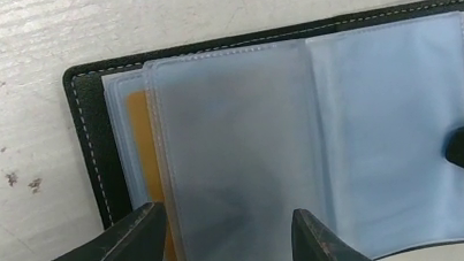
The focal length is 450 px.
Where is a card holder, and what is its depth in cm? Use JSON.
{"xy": [306, 82], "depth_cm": 16.2}
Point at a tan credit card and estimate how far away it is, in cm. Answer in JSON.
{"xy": [137, 110], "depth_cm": 14.8}
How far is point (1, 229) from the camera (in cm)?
15.2
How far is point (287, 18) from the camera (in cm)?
16.8
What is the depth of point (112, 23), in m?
0.150
